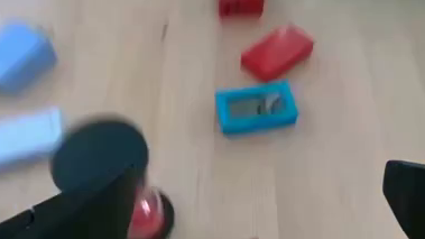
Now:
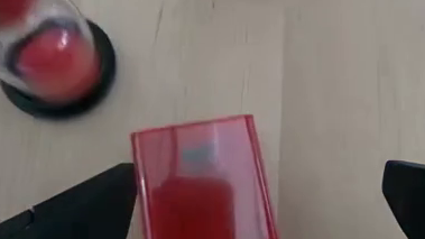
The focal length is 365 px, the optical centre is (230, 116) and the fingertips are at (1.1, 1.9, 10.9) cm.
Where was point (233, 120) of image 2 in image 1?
out of view
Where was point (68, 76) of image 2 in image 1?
[149, 227]
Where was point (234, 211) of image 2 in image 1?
out of view
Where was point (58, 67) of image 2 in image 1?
[143, 222]
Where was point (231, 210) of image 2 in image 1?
out of view
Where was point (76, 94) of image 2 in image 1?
[153, 237]
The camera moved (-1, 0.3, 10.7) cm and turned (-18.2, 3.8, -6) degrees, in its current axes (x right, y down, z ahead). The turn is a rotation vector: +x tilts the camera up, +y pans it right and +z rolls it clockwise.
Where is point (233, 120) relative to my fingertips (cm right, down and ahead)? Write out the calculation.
In image 1: out of view, so can't triangulate
Estimated depth ≈ 13.1 cm
Right of the camera = (x - centre x) · depth / focal length = (233 - 230) · 13.1 / 365 = 0.1 cm
Down from the camera = (y - centre y) · depth / focal length = (120 - 116) · 13.1 / 365 = 0.1 cm
From the fingertips = (right, down, depth) - fingertips = (0.1, 0.1, 13.1) - (1.1, 1.9, 10.9) = (-1.0, -1.8, 2.2) cm
Is that point where the fingertips would close? no
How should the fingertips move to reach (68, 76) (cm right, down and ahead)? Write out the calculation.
In image 1: (149, 227)
Lens distortion: small
Corrected for the turn = (149, 227) rotated by (18.2, -3.8, 6) degrees = (122, 99)
Disparity in x = 122 - 68 = 54 px
Pixels from centre = 122 - 230 = -108 px
Depth = (focal length · move right - pixels from centre · move ahead) / disparity = (365 · (-1) - (-108) · 10.7) / 54 = (-365 - (-1155.6)) / 54 = 790.6 / 54 = 14.6 cm
Right of the camera = (x - centre x) · depth / focal length = (68 - 230) · 14.6 / 365 = -6.5 cm
Down from the camera = (y - centre y) · depth / focal length = (76 - 116) · 14.6 / 365 = -1.6 cm
From the fingertips = (right, down, depth) - fingertips = (-6.5, -1.6, 14.6) - (1.1, 1.9, 10.9) = (-7.6, -3.5, 3.7) cm
Is that point where the fingertips would close? no
